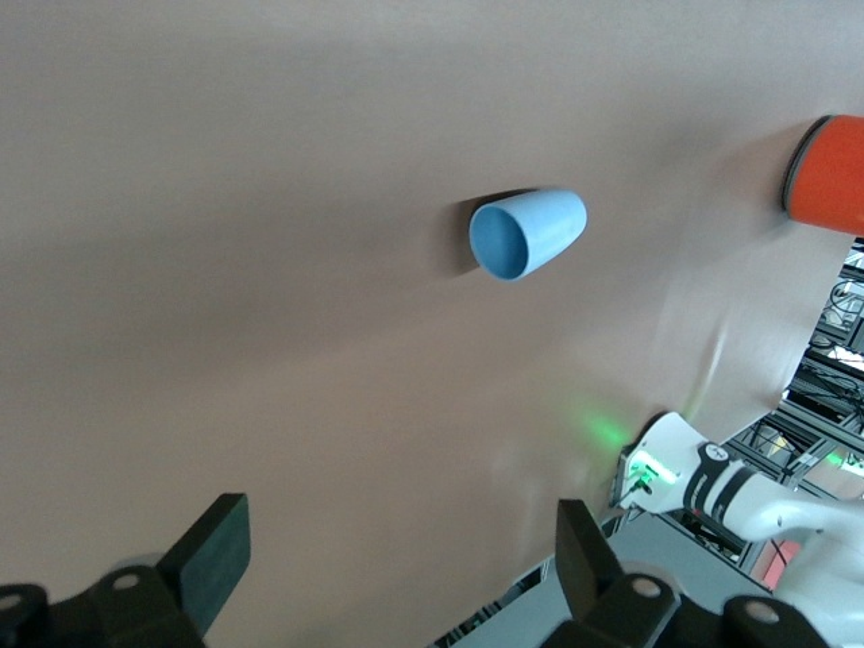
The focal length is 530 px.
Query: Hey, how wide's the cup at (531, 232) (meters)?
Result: 0.071 meters.
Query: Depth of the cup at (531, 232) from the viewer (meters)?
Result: 0.472 meters.
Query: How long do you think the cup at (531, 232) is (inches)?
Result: 4.9 inches.
